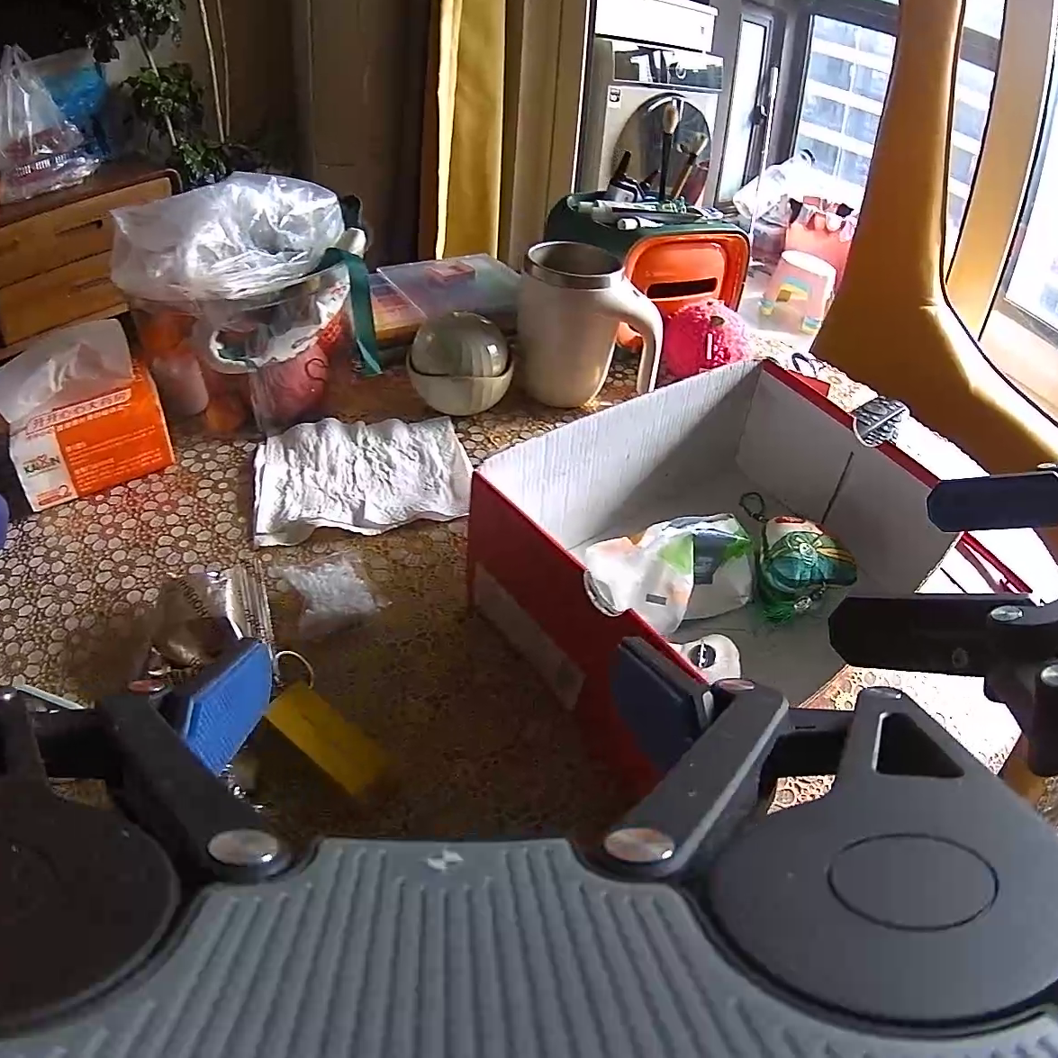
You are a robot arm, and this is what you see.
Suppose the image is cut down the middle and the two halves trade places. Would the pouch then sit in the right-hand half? no
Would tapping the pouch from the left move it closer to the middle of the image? no
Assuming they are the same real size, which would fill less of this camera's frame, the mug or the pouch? the mug
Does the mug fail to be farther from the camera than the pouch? no
